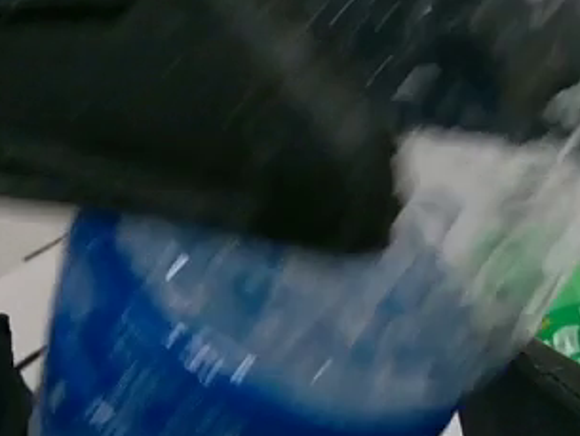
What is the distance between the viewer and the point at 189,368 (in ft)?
0.310

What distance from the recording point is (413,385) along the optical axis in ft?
0.295

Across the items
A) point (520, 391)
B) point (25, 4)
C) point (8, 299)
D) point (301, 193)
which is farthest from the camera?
point (8, 299)

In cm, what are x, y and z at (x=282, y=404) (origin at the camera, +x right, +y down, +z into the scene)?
(-0.1, 2.2, 9.0)

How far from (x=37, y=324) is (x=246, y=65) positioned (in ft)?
2.361

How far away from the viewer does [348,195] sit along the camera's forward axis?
6.6 cm

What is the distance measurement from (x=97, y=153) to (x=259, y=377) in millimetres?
33

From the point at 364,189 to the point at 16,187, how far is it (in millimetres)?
47

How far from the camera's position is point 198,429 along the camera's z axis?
9.6 cm

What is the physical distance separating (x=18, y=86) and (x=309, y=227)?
5.0cm

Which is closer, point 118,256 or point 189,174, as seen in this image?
point 189,174

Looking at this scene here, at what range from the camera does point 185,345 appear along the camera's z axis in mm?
95

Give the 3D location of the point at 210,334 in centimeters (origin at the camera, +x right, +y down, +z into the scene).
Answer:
(-1.0, 1.4, 9.3)

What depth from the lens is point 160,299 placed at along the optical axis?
9.7 centimetres

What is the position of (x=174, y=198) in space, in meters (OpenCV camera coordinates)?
(-0.012, -0.002, 0.077)

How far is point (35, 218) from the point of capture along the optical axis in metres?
0.793

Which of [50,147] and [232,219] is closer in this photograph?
[232,219]

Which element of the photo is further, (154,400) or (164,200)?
(154,400)

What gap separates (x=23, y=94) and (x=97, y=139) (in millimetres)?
17

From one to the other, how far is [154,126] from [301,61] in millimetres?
18

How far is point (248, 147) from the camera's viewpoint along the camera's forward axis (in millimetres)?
69

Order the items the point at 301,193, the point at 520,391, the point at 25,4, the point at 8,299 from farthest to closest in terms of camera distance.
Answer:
the point at 8,299 → the point at 520,391 → the point at 25,4 → the point at 301,193

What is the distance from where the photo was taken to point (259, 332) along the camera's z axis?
90 mm
